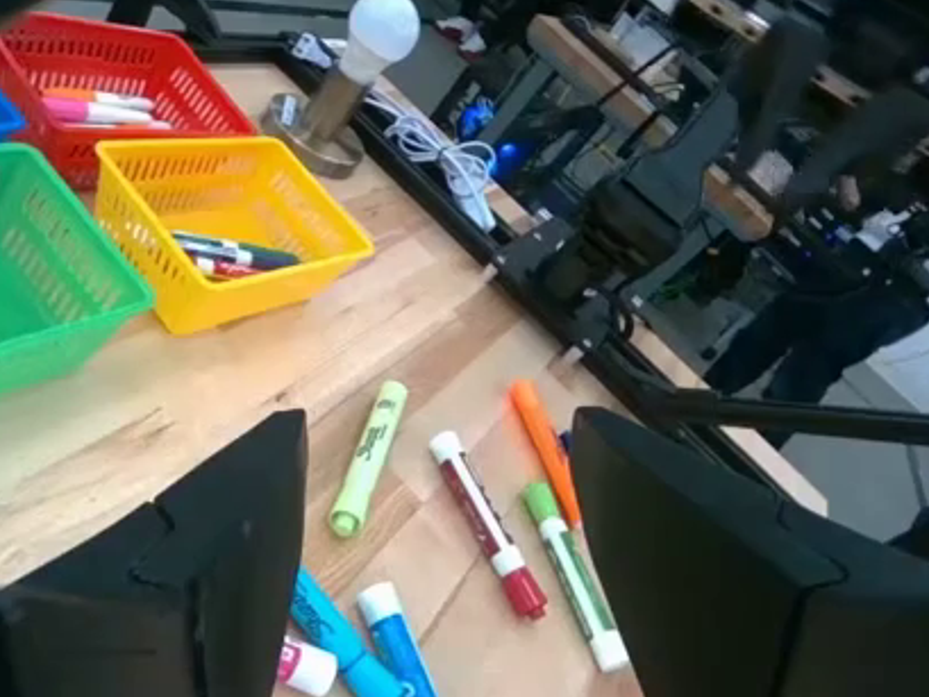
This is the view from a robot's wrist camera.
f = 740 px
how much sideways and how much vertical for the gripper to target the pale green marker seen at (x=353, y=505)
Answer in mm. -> 25 mm to the left and 169 mm down.
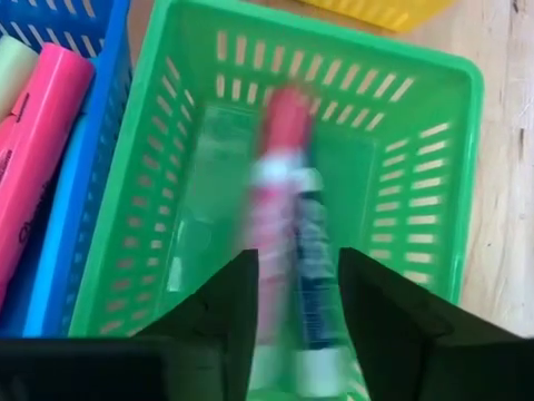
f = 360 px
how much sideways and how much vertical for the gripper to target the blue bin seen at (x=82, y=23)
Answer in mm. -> 82 mm to the left and 73 mm up.
